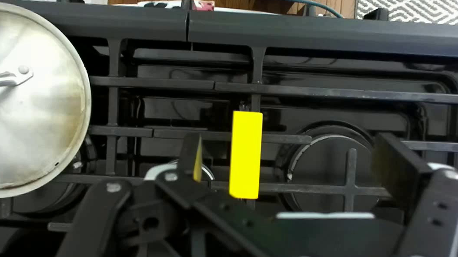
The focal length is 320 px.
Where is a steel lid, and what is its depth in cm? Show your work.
Position in the image: (21, 122)
Edge pixels: (19, 7), (19, 195)
Size in pixels = 195 − 7 = 188 px
Real size ≈ 18.4 cm
Distance = focal length × real size ÷ size in pixels = 320 × 18.4 ÷ 188 = 31.3 cm
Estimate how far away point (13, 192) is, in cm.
31.6
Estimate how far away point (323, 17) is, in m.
0.328
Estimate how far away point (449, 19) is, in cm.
127.7
